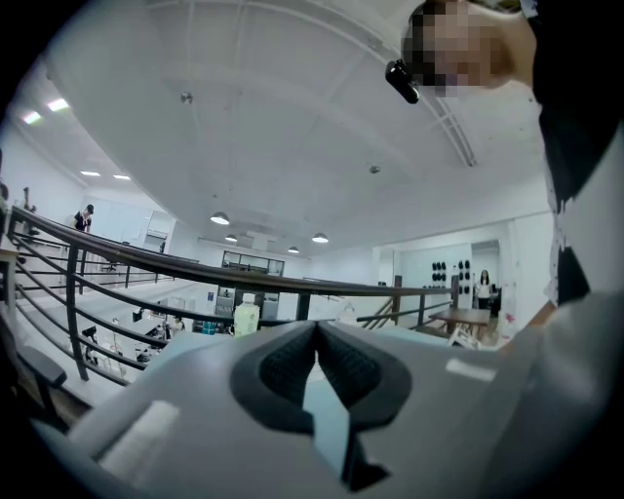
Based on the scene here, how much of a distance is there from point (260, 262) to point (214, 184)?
454.5 centimetres

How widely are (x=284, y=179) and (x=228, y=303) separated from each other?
7.260 meters

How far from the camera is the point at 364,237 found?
465.3 centimetres

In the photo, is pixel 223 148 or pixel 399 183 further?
pixel 399 183

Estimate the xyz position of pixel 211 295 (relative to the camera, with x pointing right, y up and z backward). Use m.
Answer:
(-5.693, -2.461, -6.711)

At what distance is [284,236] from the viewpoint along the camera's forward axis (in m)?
7.402

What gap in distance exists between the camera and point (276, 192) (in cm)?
448.7

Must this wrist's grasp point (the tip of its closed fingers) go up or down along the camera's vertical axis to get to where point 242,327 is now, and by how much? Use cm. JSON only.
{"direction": "down", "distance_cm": 14.7}

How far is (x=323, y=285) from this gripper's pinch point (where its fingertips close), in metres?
0.697

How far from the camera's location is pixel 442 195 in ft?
8.685

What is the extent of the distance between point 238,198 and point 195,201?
1817 millimetres

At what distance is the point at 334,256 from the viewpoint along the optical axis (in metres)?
6.393

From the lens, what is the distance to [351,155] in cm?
287.3

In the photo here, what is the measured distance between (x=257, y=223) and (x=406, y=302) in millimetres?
6792

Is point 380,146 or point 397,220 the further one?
point 397,220

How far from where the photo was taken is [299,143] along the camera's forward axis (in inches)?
106.31

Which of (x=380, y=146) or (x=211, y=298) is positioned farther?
(x=211, y=298)

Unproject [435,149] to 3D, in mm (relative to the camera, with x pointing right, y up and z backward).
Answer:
(2424, 2069, -2169)

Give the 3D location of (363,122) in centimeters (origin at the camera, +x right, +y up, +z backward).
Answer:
(81.5, 226.9, -205.2)

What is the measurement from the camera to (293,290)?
732 mm

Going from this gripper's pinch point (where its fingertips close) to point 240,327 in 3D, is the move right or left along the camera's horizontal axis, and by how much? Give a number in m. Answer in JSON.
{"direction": "left", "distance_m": 0.206}

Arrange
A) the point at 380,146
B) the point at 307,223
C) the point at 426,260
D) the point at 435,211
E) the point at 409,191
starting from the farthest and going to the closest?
the point at 307,223
the point at 426,260
the point at 409,191
the point at 435,211
the point at 380,146

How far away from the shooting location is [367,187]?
152.33 inches

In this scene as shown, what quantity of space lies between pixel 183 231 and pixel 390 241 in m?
8.127

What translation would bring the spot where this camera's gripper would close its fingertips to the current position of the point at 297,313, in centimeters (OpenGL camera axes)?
(-11.2, -29.1, -64.8)

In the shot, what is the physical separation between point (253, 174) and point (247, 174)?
21.0cm

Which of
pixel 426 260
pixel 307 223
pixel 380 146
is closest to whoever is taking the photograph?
pixel 380 146
